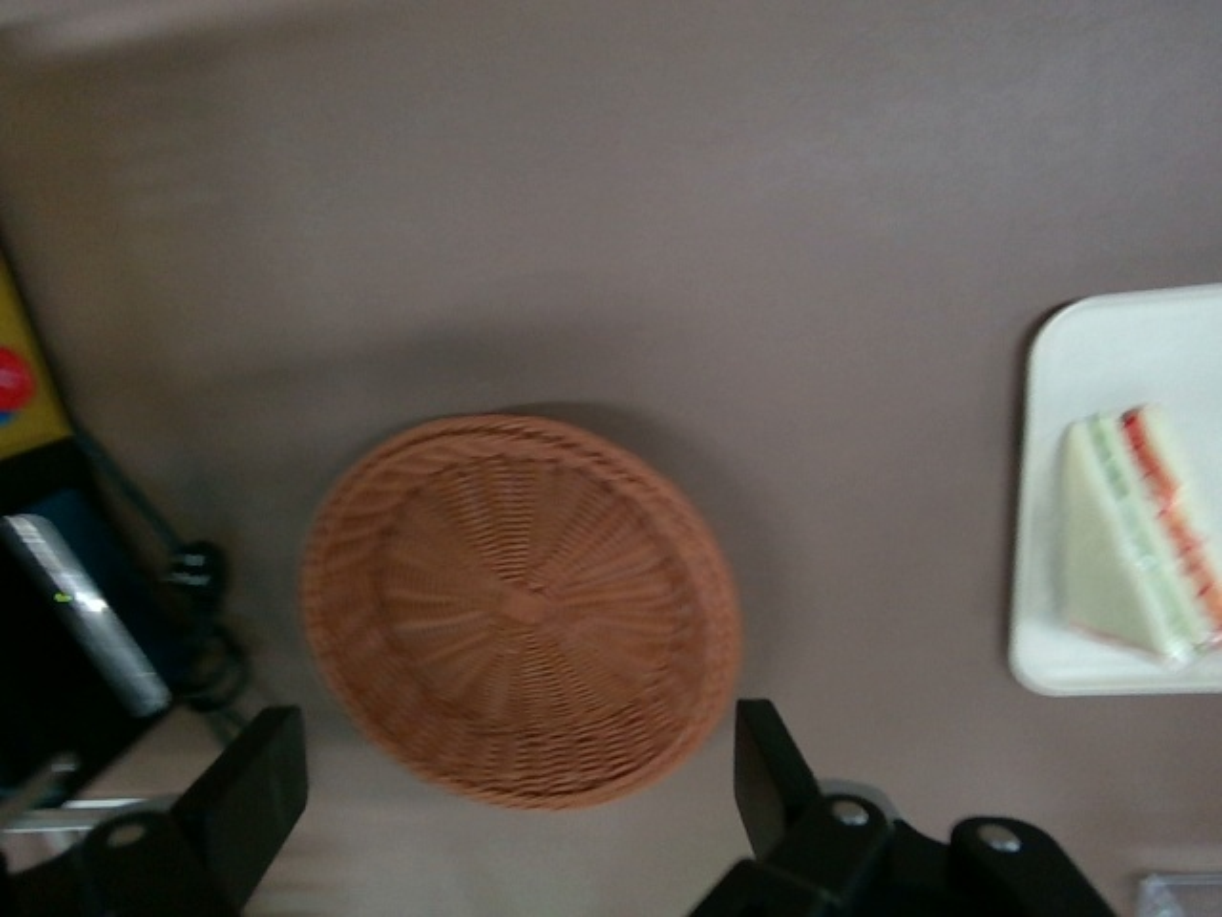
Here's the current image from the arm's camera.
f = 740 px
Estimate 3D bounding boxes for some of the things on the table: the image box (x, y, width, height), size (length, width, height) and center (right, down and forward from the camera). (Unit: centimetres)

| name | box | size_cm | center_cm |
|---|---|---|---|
| brown wicker basket | [302, 415, 439, 395] | [28.4, 28.1, 5.7] | [-6.1, 10.4, 50.5] |

